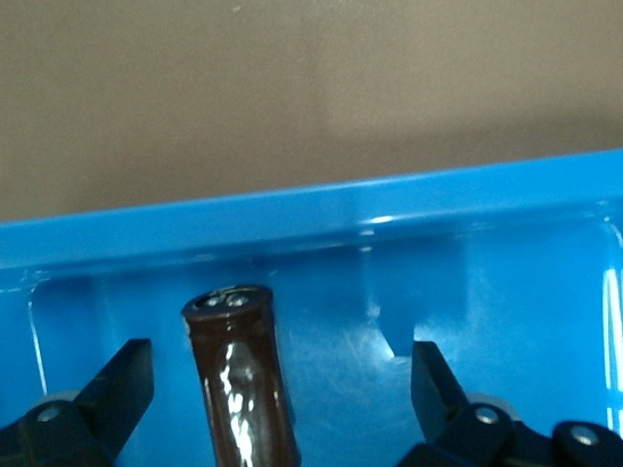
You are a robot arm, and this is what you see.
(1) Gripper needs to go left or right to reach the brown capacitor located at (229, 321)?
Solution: left
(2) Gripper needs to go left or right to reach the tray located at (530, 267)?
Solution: right
